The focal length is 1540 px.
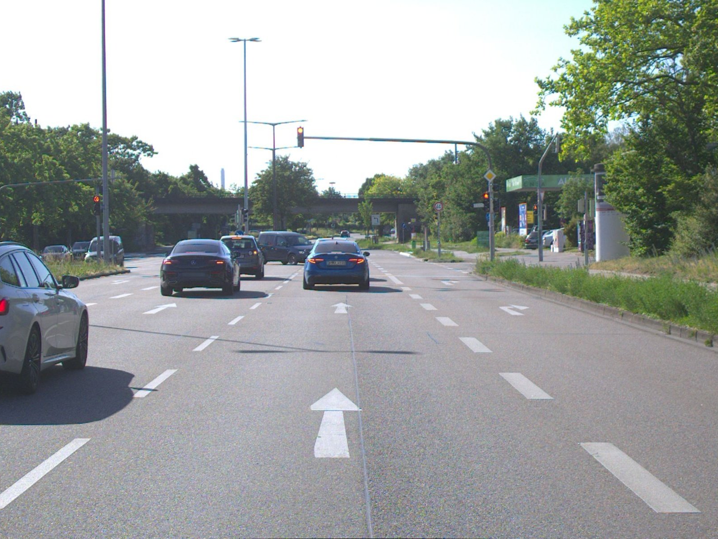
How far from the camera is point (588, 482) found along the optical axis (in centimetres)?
970

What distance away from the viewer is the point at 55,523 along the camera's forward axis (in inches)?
318

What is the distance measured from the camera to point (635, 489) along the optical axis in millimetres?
9449

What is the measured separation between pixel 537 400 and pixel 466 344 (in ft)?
24.8

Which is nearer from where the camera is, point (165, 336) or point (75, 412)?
point (75, 412)

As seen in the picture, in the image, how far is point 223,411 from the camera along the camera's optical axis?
1333 centimetres

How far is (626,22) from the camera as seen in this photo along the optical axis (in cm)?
4730

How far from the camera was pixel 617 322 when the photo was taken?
91.2 ft

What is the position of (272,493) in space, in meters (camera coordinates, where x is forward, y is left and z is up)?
(9.02, 0.51, -1.31)

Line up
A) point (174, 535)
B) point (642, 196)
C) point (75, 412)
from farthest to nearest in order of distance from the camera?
point (642, 196) > point (75, 412) > point (174, 535)

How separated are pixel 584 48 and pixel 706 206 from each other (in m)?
7.49

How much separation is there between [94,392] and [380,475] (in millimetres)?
5745

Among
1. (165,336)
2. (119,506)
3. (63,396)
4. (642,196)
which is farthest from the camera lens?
(642,196)

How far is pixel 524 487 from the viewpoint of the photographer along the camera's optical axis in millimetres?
9436

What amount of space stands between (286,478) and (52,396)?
5357 mm

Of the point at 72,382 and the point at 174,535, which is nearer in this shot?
the point at 174,535

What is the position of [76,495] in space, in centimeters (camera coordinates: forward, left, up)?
(886, 162, -129)

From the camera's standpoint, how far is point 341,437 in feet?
38.3

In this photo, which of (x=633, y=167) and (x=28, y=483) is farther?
(x=633, y=167)

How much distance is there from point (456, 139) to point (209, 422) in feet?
170

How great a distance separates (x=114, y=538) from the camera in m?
7.70

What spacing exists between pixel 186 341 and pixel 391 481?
41.4 feet

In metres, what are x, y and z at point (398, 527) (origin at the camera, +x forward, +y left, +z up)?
(8.11, -0.21, -1.35)
